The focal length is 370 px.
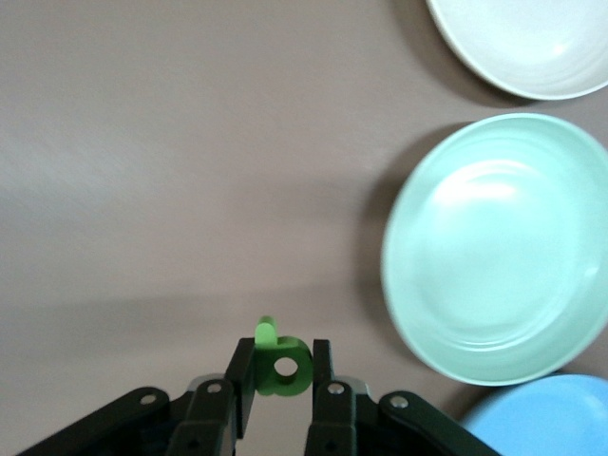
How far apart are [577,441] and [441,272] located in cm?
20.1

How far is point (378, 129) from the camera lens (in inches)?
10.28

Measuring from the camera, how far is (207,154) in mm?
245

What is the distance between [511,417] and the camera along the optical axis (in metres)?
0.30

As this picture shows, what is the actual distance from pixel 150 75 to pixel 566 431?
1.400 feet

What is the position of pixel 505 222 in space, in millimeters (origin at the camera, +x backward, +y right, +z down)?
(-282, 153, -7)

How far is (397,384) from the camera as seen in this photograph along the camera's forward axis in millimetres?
289

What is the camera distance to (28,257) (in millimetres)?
234

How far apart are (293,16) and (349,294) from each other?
19.5 cm

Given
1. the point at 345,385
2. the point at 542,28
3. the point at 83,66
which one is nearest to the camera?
the point at 345,385

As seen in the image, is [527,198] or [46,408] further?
[527,198]

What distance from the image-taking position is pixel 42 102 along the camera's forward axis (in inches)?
8.86

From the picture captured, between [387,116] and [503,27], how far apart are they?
4.22 inches

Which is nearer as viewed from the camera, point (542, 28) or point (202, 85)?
point (202, 85)

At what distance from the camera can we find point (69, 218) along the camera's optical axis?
0.24 m

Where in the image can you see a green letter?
[280, 361]

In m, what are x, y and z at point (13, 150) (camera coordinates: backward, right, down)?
(-0.226, -0.181, -0.050)

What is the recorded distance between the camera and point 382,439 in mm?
106
